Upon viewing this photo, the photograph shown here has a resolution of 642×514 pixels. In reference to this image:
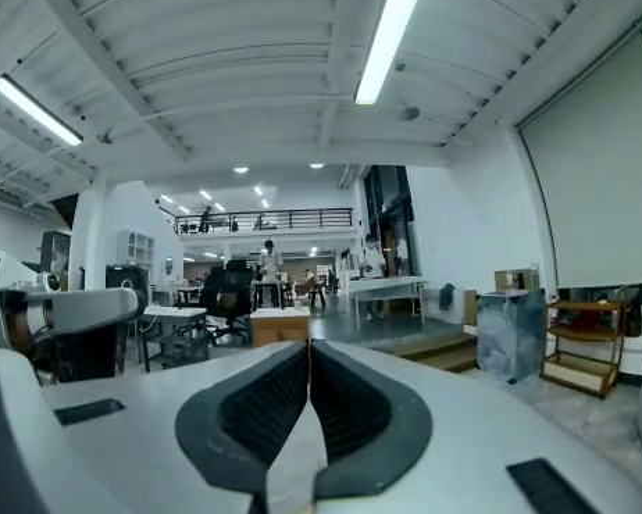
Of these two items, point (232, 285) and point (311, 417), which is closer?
point (311, 417)

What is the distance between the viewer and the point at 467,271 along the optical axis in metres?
2.73

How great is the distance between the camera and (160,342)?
2048 mm

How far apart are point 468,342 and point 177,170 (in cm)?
459.7

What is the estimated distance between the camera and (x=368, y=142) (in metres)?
2.69

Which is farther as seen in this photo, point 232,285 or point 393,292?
point 393,292

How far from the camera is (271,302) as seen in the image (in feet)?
13.71

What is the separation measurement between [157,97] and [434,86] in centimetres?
289.0

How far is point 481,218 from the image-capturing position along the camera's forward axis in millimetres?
2392

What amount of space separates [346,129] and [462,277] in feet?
8.84

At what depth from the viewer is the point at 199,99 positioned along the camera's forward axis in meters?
1.60

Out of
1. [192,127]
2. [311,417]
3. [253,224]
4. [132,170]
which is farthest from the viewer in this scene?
[253,224]

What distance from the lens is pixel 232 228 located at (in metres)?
5.75

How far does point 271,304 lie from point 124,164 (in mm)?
3660

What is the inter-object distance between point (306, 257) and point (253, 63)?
205.16 inches

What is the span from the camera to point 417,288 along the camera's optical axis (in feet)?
11.86

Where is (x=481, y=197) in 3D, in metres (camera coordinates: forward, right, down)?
(2.338, 2.140, -0.739)

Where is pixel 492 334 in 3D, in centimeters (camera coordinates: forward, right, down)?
(170.3, 168.2, 78.7)

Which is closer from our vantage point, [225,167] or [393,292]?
[225,167]

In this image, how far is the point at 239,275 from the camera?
306.8cm

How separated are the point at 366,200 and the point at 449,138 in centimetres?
337.3

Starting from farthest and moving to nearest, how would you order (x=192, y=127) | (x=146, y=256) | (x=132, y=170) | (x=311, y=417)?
1. (x=146, y=256)
2. (x=132, y=170)
3. (x=192, y=127)
4. (x=311, y=417)

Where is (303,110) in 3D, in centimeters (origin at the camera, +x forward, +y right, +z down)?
(201.0, -18.3, -163.9)
